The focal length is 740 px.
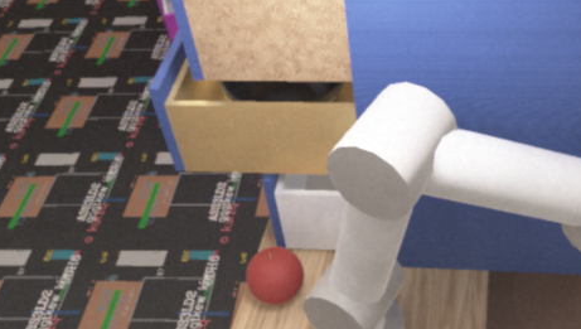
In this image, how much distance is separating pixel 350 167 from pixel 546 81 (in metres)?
0.250

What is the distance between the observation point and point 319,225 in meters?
0.980

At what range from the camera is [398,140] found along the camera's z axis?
0.605m

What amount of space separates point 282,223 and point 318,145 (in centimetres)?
15.8

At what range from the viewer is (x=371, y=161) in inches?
23.77

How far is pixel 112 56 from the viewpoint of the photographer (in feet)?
9.081

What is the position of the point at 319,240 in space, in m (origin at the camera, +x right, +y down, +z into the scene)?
(0.040, 0.102, 1.002)

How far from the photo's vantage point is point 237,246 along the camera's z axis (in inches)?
79.99

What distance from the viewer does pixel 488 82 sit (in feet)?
2.444

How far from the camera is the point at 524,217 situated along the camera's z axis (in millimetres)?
878

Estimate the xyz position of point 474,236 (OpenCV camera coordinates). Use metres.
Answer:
(0.231, 0.091, 0.918)

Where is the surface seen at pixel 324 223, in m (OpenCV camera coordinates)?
(0.045, 0.078, 0.976)

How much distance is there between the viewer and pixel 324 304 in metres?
0.815

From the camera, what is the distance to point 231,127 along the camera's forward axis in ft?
2.892
